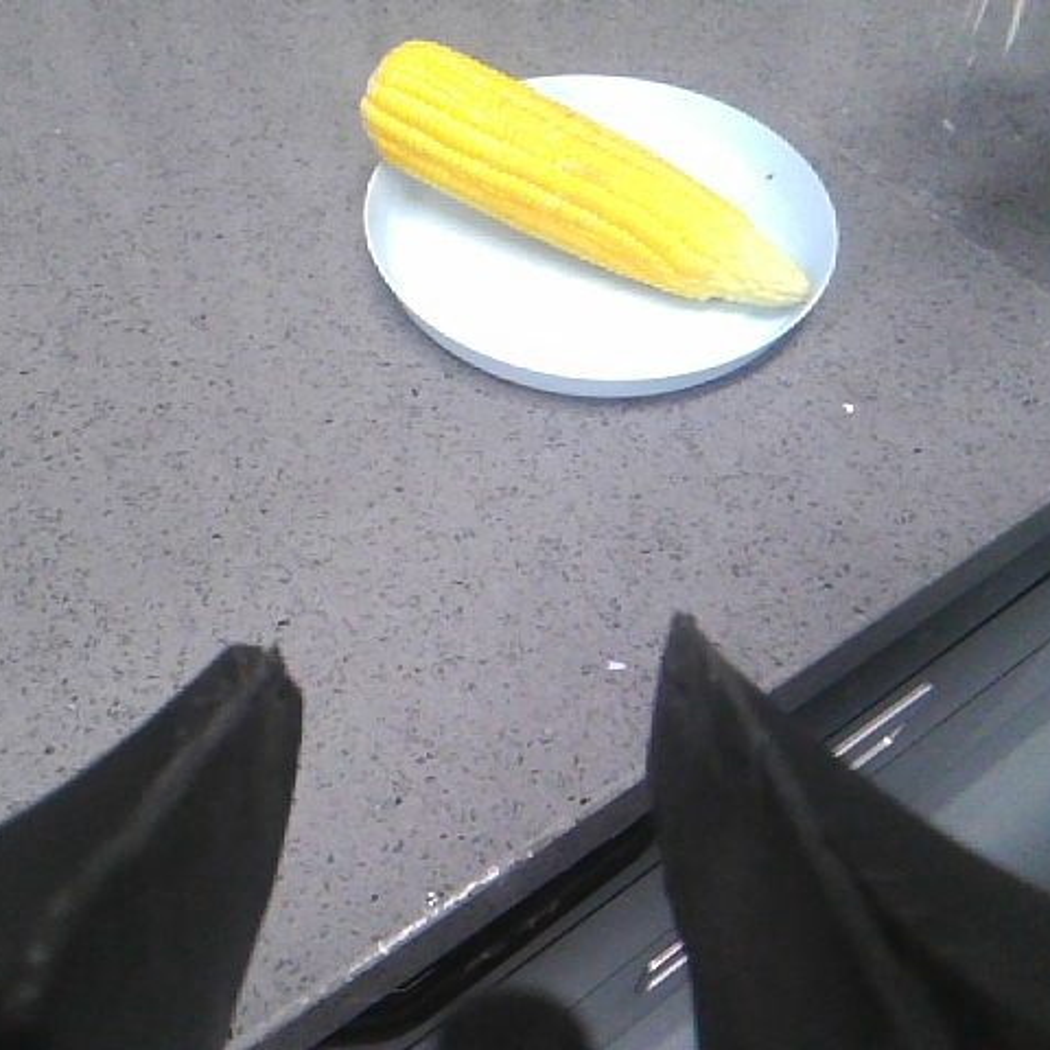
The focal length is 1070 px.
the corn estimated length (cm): 18.1
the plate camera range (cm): 40.9
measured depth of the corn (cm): 39.9
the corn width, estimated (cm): 4.5
